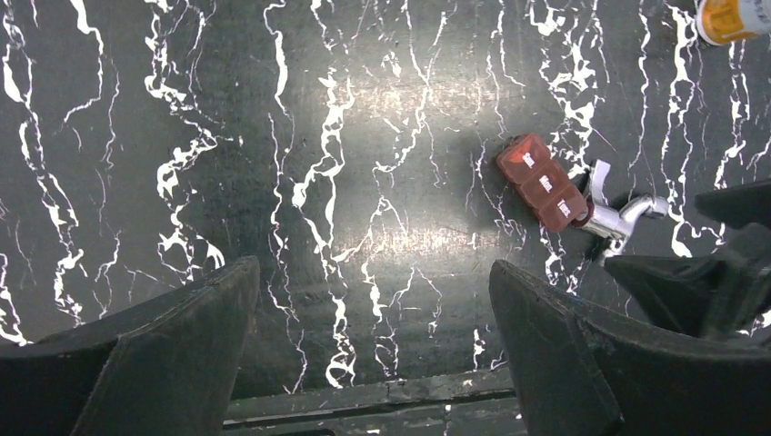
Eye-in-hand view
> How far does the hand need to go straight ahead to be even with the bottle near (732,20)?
That'd be 24.9 centimetres.
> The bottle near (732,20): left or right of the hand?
Going by the photo, right.
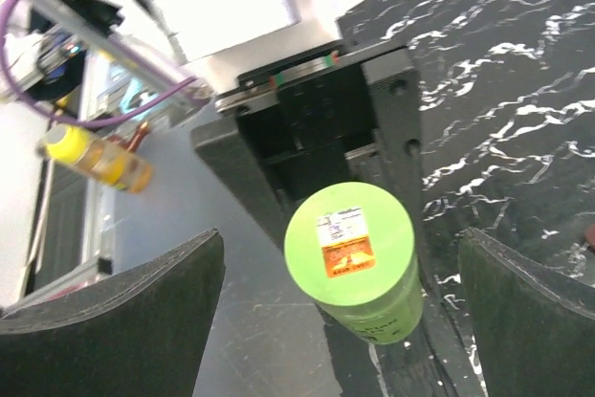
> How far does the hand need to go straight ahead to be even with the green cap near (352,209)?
That'd be 1.5 centimetres.
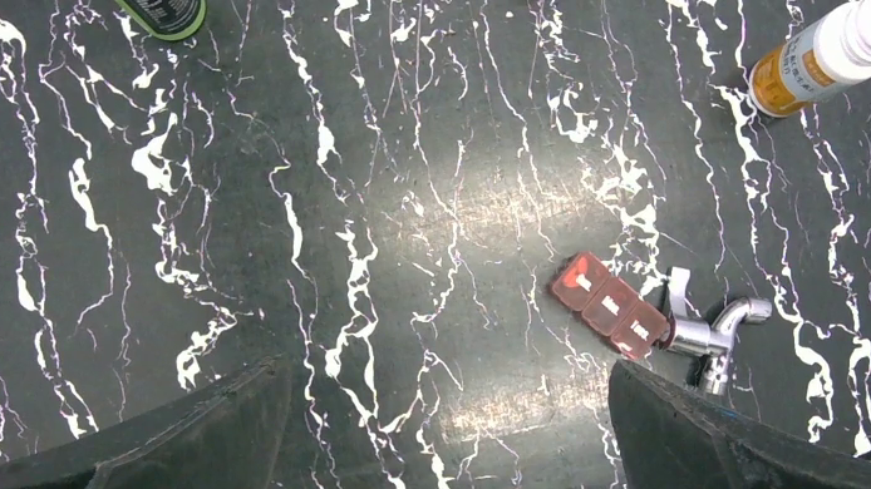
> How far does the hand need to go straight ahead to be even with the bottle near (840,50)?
That'd be 25.7 centimetres.
